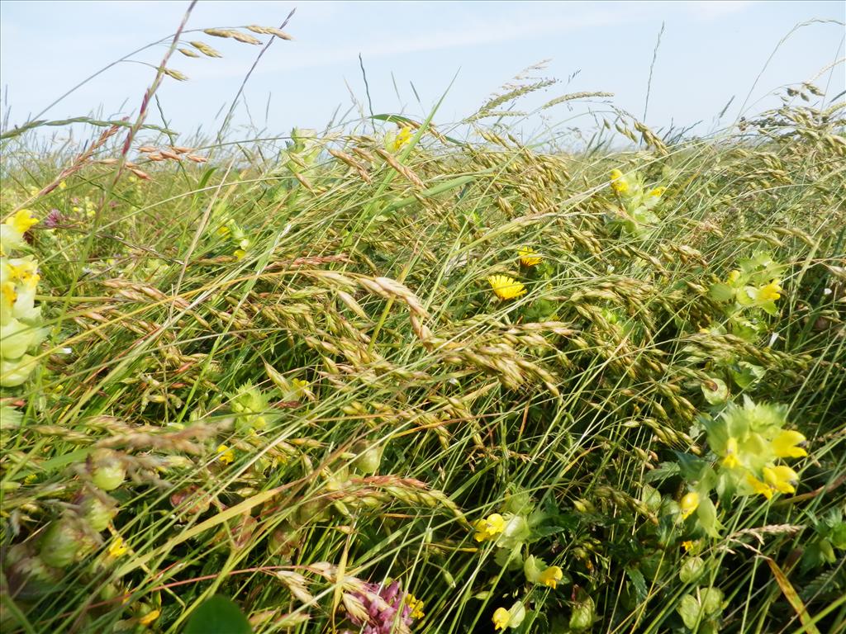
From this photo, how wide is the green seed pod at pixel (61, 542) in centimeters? roughly 1.4cm
